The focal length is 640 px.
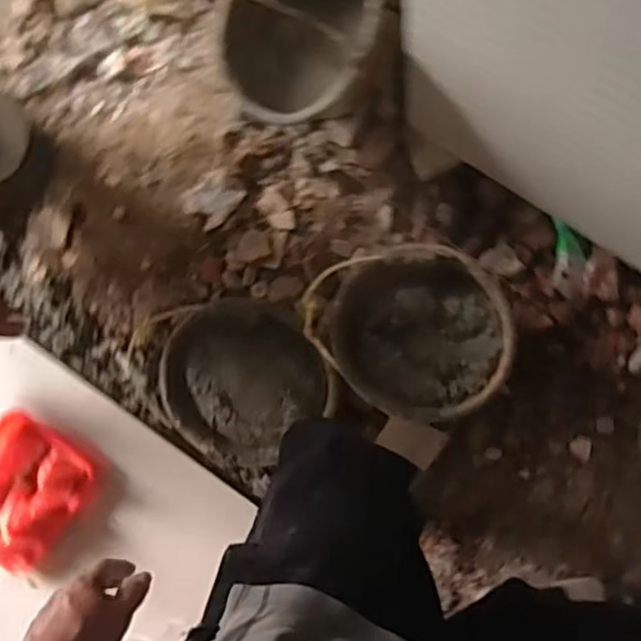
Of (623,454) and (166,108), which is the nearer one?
(623,454)

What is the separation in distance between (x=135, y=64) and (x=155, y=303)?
444 millimetres

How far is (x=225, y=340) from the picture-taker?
1077 millimetres

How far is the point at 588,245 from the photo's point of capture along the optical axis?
1070mm

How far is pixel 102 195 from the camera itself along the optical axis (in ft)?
4.25

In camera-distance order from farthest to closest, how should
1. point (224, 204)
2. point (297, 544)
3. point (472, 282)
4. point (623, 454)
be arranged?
point (224, 204) → point (623, 454) → point (472, 282) → point (297, 544)

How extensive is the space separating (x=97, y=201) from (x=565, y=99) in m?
0.87

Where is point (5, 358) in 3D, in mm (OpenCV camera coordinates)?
(-557, 73, 1276)

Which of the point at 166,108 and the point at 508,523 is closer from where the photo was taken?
the point at 508,523

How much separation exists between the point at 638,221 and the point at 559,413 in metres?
0.37

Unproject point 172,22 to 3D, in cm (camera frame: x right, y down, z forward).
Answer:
(-26.1, -54.6, 127.6)

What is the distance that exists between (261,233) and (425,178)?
0.33 meters

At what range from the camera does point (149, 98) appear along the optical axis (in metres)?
1.29

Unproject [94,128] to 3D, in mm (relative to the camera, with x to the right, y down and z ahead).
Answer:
(-412, -357, 1319)

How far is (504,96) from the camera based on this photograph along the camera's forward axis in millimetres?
951

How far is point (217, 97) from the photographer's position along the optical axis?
49.49 inches

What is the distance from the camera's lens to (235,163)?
4.089ft

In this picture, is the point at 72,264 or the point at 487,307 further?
the point at 72,264

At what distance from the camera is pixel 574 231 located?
1076mm

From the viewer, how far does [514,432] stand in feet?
3.65

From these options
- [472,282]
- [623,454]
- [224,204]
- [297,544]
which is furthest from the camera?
[224,204]

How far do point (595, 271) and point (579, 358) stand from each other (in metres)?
0.16

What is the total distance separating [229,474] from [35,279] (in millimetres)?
527
